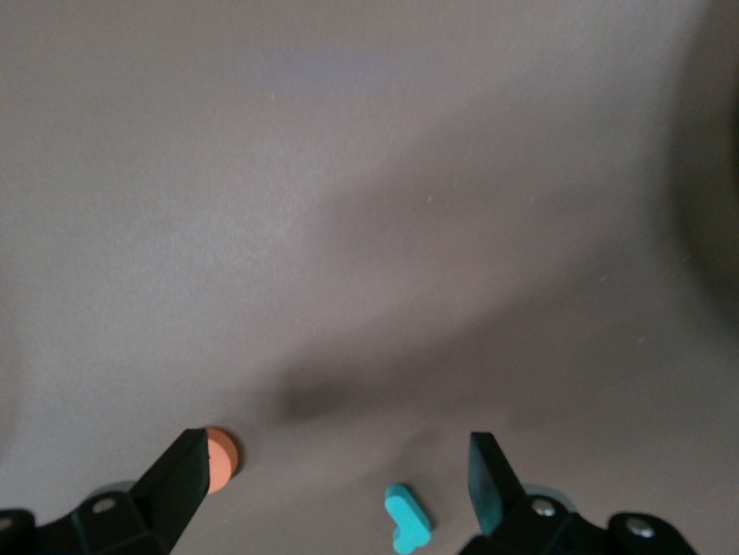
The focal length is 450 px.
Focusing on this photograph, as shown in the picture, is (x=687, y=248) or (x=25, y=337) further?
(x=25, y=337)

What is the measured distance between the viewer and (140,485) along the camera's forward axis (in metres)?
0.115

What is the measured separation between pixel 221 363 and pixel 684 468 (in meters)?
0.185

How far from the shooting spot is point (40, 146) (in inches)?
6.66

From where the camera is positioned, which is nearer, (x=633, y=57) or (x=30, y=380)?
(x=633, y=57)

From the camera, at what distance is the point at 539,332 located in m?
0.167

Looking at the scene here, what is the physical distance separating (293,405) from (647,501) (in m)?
0.145

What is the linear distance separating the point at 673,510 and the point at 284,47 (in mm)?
229

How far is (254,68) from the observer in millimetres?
159

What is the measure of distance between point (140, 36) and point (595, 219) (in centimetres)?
17.6

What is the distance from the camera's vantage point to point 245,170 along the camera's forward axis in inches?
6.50

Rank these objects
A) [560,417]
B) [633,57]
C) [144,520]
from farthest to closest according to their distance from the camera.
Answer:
1. [560,417]
2. [633,57]
3. [144,520]

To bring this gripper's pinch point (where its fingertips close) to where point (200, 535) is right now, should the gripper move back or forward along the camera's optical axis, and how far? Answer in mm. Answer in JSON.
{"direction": "forward", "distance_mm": 28}

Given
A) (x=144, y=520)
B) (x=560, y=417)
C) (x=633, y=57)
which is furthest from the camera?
(x=560, y=417)

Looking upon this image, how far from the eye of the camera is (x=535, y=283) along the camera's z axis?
16.4cm

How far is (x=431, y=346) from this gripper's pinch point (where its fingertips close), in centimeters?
4.8

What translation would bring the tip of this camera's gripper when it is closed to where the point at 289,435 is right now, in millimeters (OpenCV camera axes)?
(-23, 3, 17)

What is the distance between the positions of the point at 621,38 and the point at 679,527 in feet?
0.606

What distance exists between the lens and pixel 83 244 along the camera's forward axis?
0.174m

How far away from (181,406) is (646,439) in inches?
7.25

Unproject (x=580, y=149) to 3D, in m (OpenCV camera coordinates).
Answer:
(0.073, -0.045, 0.155)

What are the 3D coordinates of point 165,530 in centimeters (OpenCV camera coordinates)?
(-5.5, 6.7, 11.8)

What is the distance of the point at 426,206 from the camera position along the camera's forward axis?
0.162 m

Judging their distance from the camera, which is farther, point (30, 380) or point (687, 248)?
point (30, 380)

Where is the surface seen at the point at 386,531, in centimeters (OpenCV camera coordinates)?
(0.6, 10.5, 18.5)

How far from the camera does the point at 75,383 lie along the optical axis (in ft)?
0.604

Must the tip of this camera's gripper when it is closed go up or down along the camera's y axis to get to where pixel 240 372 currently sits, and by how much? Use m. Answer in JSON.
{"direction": "up", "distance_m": 0.022}
